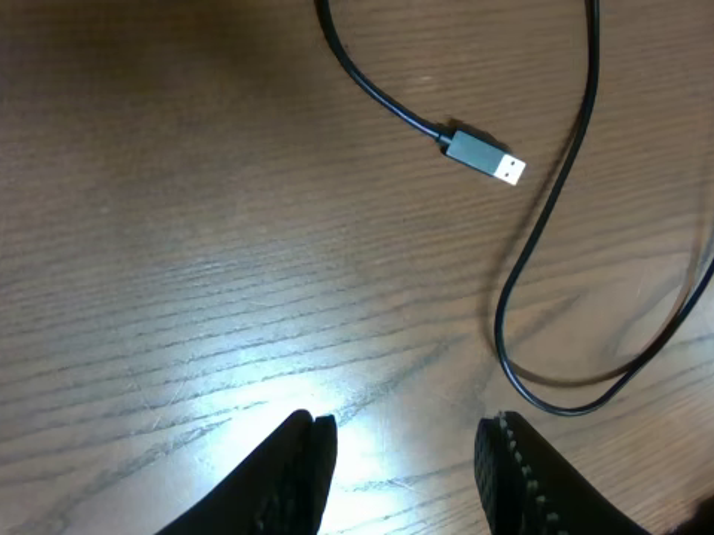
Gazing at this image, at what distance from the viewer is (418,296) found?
0.236 metres

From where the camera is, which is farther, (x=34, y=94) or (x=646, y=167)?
(x=646, y=167)

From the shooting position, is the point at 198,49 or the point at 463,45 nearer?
the point at 198,49

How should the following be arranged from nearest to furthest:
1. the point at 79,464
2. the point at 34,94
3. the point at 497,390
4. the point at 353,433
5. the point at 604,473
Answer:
1. the point at 34,94
2. the point at 79,464
3. the point at 353,433
4. the point at 497,390
5. the point at 604,473

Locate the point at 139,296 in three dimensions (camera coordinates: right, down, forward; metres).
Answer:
(-0.086, 0.012, 0.201)

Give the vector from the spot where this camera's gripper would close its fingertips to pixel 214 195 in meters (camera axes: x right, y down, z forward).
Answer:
(-0.066, -0.063, 0.108)

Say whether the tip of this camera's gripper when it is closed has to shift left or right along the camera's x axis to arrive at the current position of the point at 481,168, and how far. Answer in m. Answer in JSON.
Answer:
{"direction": "right", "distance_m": 0.051}

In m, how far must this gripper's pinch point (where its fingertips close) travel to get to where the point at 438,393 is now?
0.160

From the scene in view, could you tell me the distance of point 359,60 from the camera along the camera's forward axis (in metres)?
0.210

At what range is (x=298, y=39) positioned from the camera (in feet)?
0.663

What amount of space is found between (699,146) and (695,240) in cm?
5.9

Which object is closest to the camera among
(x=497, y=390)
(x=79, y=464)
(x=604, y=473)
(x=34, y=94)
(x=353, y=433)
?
(x=34, y=94)

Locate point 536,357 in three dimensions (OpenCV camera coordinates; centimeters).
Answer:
(10.1, 5.1, 26.3)

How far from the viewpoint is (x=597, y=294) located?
27.0 cm

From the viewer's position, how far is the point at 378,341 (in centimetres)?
23.4

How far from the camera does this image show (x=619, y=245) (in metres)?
0.269

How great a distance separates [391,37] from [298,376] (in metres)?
0.158

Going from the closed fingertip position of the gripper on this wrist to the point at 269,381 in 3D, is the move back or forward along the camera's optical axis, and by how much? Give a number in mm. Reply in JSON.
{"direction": "forward", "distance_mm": 127}

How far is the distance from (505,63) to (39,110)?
196 mm

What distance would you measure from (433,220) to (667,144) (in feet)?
0.522

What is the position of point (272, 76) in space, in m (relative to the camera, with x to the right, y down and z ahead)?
(-0.034, -0.078, 0.202)

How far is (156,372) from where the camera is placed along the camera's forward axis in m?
0.208

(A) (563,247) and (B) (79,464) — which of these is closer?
(B) (79,464)

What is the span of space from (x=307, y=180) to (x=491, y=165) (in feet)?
0.290

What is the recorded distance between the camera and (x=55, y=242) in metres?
0.190

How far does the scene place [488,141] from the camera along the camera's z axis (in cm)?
23.4

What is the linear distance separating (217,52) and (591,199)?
0.201 metres
